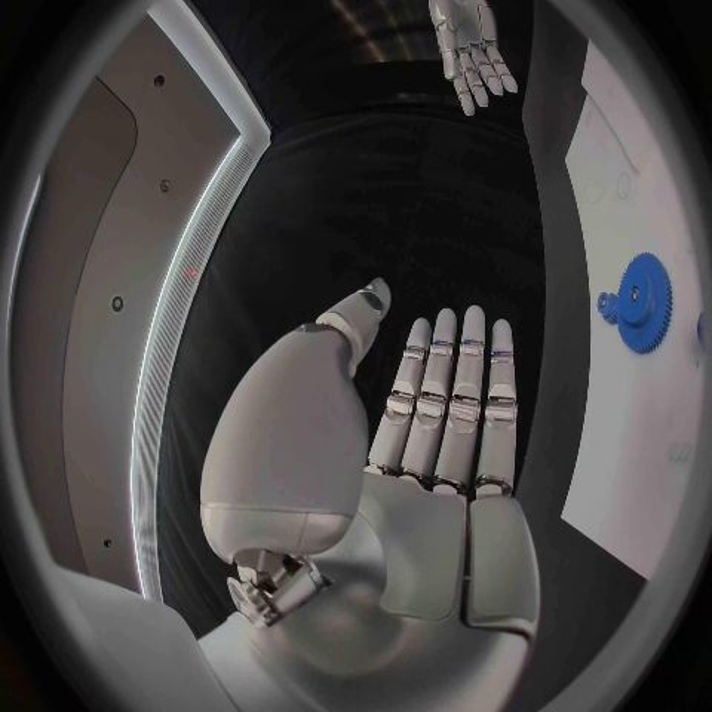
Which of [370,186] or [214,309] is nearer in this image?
[370,186]

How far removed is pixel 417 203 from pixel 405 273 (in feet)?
0.658

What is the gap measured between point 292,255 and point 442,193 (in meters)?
0.571

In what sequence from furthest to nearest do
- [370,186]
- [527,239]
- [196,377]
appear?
[196,377]
[370,186]
[527,239]

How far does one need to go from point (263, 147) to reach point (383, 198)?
1.290 metres

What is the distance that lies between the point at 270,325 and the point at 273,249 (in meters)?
0.292

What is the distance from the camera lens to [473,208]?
505mm

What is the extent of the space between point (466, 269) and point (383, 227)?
27.5cm

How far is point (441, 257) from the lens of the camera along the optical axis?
21.28 inches

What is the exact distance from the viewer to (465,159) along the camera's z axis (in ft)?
1.755

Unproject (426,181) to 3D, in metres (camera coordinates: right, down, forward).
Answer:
(0.224, -0.467, 0.557)

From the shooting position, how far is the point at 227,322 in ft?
2.736

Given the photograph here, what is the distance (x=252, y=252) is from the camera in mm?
857

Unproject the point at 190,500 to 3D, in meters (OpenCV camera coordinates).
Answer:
(-0.873, 0.596, 0.735)

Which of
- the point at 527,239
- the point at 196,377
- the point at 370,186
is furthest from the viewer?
the point at 196,377

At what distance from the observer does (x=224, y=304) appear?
0.874 m

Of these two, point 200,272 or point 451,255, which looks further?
point 200,272

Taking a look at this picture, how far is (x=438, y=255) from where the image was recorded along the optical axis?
543 millimetres

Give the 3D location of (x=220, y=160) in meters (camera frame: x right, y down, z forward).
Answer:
(-0.972, -1.104, 0.966)

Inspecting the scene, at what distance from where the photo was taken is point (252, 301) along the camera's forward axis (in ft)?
2.571

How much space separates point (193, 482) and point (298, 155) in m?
1.515

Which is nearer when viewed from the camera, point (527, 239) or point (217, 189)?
point (527, 239)

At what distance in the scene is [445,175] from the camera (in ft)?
1.756
